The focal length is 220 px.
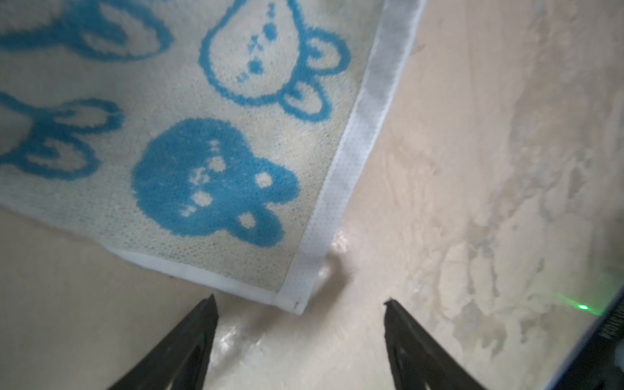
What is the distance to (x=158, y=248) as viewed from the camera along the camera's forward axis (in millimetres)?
94

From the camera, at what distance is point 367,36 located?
0.361 ft

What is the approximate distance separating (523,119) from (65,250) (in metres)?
0.253

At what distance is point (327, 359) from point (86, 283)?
115 millimetres

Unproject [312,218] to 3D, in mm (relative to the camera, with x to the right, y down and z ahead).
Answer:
(6, 14, 109)

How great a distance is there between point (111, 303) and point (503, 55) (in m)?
0.243

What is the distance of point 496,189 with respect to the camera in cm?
13.9

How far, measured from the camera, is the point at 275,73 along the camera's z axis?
10.0 centimetres

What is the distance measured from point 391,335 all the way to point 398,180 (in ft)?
0.231

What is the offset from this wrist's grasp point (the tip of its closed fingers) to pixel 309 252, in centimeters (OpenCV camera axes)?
(0.5, -2.1, 1.6)

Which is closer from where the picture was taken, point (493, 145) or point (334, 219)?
point (334, 219)

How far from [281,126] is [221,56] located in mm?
37

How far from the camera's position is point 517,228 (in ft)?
0.474

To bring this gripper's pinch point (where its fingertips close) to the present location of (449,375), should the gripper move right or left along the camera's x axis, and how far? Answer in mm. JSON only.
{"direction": "right", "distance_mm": 43}

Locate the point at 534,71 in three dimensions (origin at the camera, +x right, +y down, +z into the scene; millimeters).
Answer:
(153, -71, 143)

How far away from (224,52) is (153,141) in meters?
0.047

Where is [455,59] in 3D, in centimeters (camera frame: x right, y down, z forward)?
(9.0, -7.0, 12.7)

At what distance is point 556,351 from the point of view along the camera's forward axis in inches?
6.17

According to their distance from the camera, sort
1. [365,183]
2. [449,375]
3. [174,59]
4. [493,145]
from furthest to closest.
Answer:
[493,145] > [365,183] > [174,59] > [449,375]

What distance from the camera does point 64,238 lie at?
86mm

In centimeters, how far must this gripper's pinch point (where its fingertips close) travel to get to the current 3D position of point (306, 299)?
1.7

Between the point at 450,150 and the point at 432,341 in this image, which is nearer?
the point at 432,341

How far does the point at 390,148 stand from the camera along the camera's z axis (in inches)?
4.64

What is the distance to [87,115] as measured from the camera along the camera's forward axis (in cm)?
8.4

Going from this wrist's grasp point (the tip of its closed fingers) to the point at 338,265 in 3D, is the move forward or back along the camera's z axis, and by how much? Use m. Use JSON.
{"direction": "forward", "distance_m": 0.020}

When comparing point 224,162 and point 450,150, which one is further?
point 450,150

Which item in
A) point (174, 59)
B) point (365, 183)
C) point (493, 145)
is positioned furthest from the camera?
point (493, 145)
